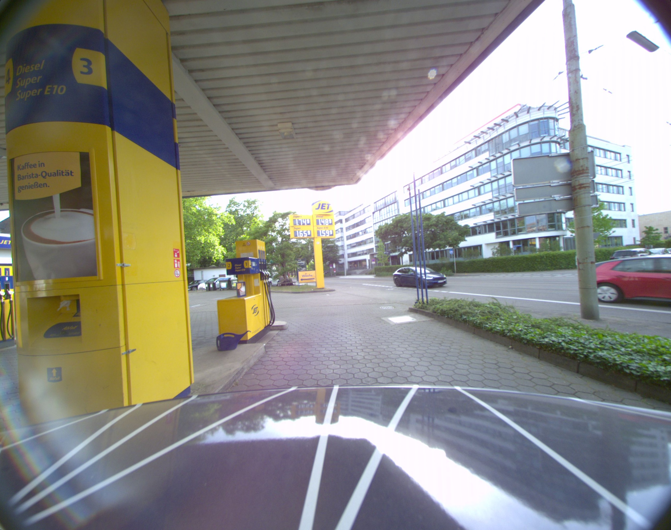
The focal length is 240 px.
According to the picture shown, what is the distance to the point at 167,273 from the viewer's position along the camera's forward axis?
2.54 meters

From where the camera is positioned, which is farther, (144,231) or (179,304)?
(179,304)

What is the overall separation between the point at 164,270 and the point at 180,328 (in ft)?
2.28

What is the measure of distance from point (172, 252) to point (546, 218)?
326 inches

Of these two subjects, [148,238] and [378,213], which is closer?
[148,238]

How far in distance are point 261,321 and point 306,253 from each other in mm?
69826

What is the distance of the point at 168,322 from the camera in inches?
98.5

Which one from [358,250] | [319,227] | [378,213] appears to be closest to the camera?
[319,227]

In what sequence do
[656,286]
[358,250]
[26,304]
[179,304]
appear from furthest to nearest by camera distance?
1. [358,250]
2. [656,286]
3. [179,304]
4. [26,304]

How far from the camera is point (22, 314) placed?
173 cm

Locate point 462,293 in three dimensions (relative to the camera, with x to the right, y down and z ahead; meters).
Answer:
(7.24, 1.51, 13.62)

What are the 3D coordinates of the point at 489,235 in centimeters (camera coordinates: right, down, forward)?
(2350, -488, 3629)

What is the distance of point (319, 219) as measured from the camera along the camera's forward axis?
21.0 meters

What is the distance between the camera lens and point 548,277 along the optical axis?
18785 mm

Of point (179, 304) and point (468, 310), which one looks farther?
point (468, 310)

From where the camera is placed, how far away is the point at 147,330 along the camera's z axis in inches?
87.9

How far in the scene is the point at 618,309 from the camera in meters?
7.60

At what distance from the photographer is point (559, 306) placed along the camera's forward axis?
347 inches

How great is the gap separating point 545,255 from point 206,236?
43829 mm

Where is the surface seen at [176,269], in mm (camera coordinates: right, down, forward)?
(-1828, 15, 2680)

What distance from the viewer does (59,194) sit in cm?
177

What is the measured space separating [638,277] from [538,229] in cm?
2939

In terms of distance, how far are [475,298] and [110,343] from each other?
13.4 meters
